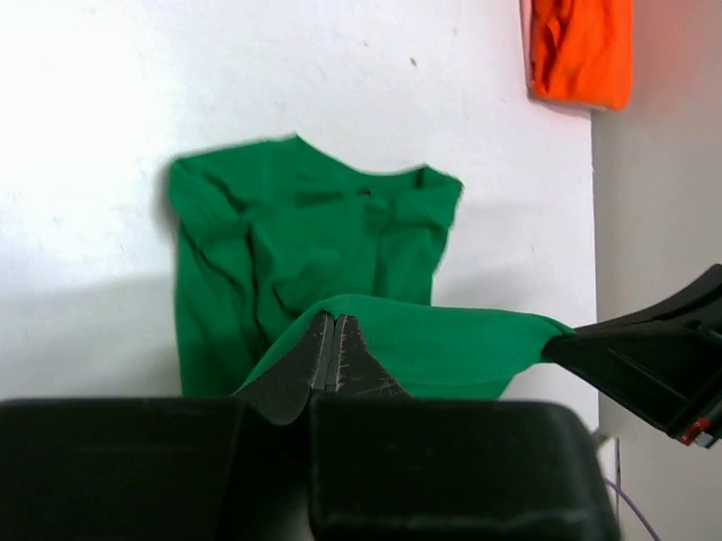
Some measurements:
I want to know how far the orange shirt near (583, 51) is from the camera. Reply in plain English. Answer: The camera sees the orange shirt near (583, 51) at a depth of 49.6 cm.
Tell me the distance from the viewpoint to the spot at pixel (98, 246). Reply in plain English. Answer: The camera sees the spot at pixel (98, 246) at a depth of 21.8 cm.
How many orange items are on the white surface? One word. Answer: One
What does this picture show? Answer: A close view from a black gripper working on a piece of green fabric on a white tabletop, with a folded orange fabric nearby.
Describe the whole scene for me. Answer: A rumpled green cloth lies on a white surface, with part of it lifted toward a black gripper finger on the right. A folded orange cloth sits near the top right corner. Dark gripper parts cover the bottom of the view, and a plain greyish area runs down the right side.
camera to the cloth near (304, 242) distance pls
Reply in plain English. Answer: The camera is separated from the cloth near (304, 242) by 29.0 cm.
